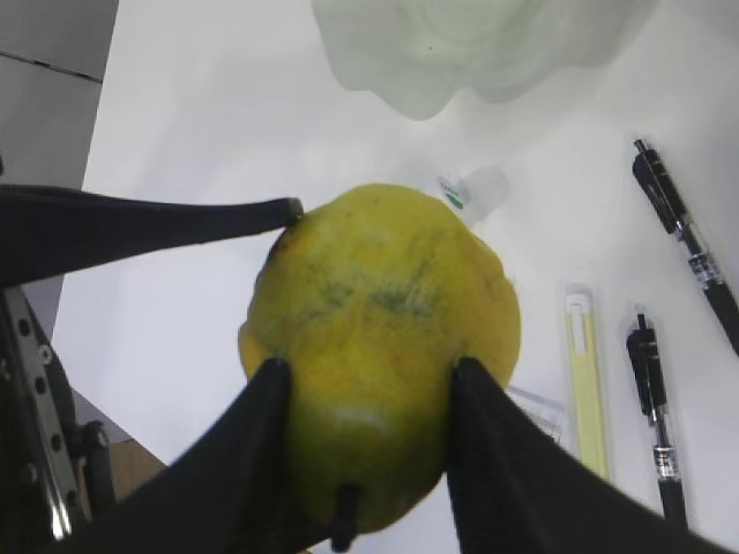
Operator: What's the distance from my viewpoint to point (539,279)?
Robot: 37.6 cm
Operator: Is point (266,457) less than 6 cm from the camera?
Robot: No
Operator: how far away is point (232,75) from the camera in this shot
Robot: 56.2 cm
Operator: Give me the range from the camera to point (355,31).
Robot: 42.6 cm
Operator: How much distance separates the camera from point (483,407)?
Robot: 9.3 cm
Operator: Point (215,300) — depth?
Robot: 56.5 cm
